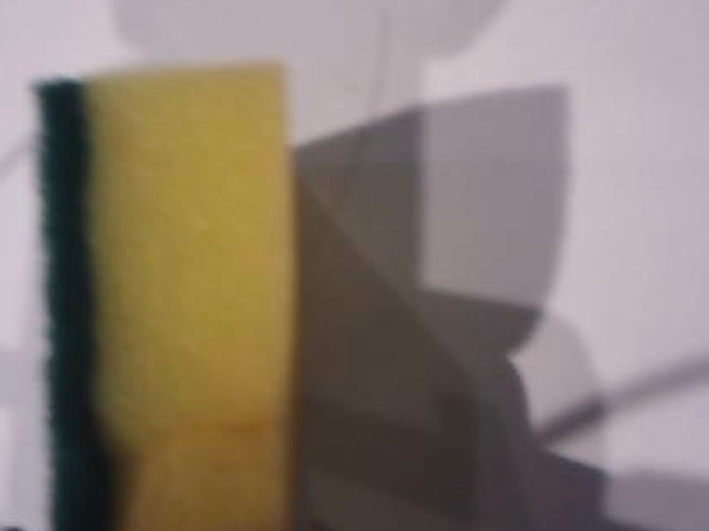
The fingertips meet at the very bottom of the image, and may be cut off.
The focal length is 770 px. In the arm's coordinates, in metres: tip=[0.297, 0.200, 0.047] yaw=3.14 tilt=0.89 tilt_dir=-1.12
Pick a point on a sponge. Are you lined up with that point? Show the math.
Sponge: at (176, 333)
Going straight down, the gripper lands at: (172, 526)
Offset right in the picture ≈ 0.006 m
Offset up in the picture ≈ 0.023 m
Picture right, in the arm's axes = (cos(yaw), sin(yaw)) = (cos(3.14), sin(3.14)) = (-1.000, 0.002)
Picture up, in the arm's axes = (-sin(yaw), cos(yaw)) = (-0.002, -1.000)
Move = offset right × picture right + offset up × picture up = 0.006 × (-1.000, 0.002) + 0.023 × (-0.002, -1.000) = (-0.006, -0.023) m
New position = tip + move = (0.297, 0.200) + (-0.006, -0.023) = (0.291, 0.177) m
Length of the move = √((-0.006)² + (-0.023)²) = 0.024 m
Lined up (within 0.02 m)? 0.024 ≥ 0.02, so no
